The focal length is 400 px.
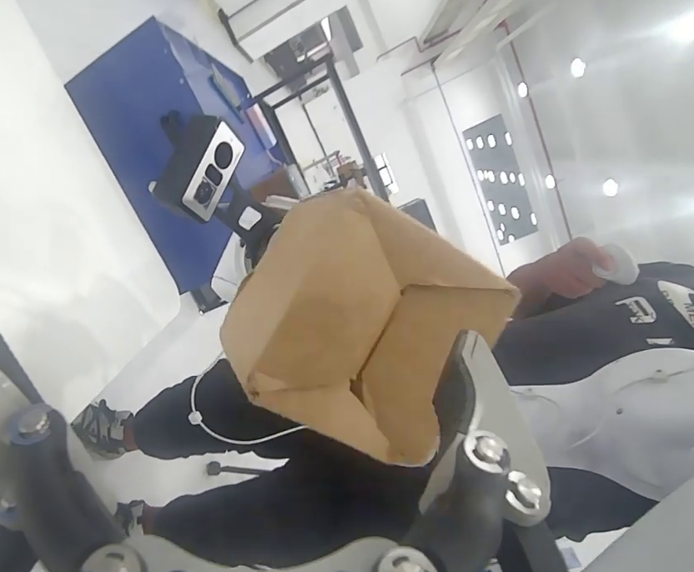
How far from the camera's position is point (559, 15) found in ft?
19.224

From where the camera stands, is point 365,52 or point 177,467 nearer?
point 177,467

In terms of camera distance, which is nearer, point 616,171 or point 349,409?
point 349,409

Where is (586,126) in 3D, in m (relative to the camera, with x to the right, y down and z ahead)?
(3.187, -2.133, 6.075)

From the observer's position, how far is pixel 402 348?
142 millimetres

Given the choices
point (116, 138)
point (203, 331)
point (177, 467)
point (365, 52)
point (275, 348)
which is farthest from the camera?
point (365, 52)

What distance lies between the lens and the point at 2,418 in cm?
6.2

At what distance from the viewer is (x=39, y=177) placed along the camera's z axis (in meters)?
0.404

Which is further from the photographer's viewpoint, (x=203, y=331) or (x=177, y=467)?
(x=203, y=331)

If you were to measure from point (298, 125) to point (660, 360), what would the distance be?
593.7cm

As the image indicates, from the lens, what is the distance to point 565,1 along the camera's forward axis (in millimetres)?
5697

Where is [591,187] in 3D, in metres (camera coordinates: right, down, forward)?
(3.371, -1.362, 6.297)

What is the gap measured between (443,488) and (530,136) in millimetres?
7728

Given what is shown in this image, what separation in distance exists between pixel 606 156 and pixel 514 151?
1.388 metres

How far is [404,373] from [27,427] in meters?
0.113

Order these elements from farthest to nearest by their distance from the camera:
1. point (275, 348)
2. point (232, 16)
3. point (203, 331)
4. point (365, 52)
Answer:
point (365, 52) → point (232, 16) → point (203, 331) → point (275, 348)

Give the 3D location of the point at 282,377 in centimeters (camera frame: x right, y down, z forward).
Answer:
(-2.2, 3.2, 13.8)

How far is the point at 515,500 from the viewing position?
3.30 inches

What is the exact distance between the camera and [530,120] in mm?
6867

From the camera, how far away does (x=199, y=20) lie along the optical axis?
14.964 ft

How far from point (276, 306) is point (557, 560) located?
10.5 cm

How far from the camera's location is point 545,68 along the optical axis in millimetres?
6324

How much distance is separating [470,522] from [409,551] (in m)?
0.016
